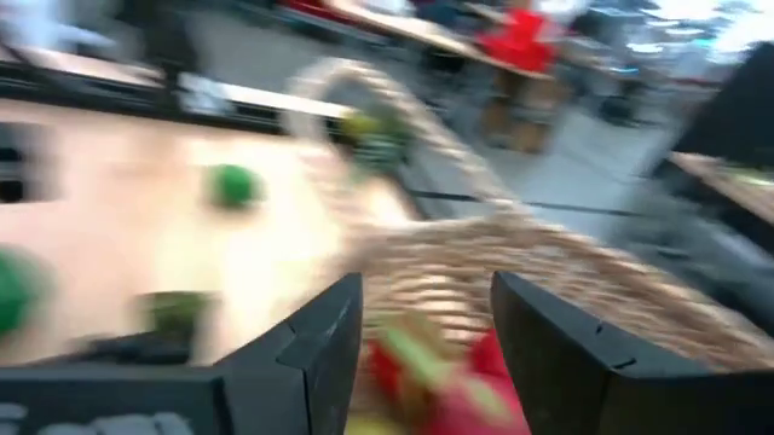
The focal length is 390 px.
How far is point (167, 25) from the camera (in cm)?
52.6
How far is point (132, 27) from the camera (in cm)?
51.6
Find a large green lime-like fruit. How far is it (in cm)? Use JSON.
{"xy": [235, 181], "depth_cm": 48.2}
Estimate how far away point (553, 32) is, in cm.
283.1
